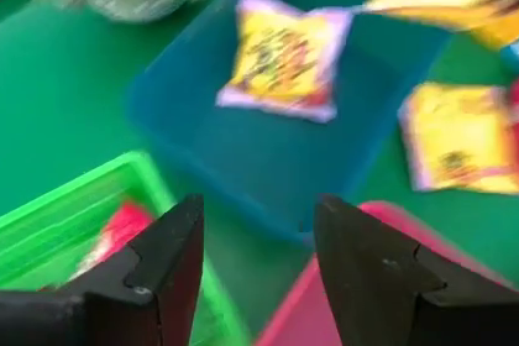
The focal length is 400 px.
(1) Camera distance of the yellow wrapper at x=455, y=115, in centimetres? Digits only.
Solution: 27.4
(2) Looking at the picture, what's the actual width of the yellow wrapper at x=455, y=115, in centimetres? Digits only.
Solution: 7.5
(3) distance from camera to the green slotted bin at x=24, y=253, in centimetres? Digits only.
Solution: 21.9
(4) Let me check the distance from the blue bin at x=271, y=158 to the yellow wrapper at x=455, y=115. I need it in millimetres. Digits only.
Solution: 132
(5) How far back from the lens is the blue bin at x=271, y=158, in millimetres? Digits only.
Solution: 269
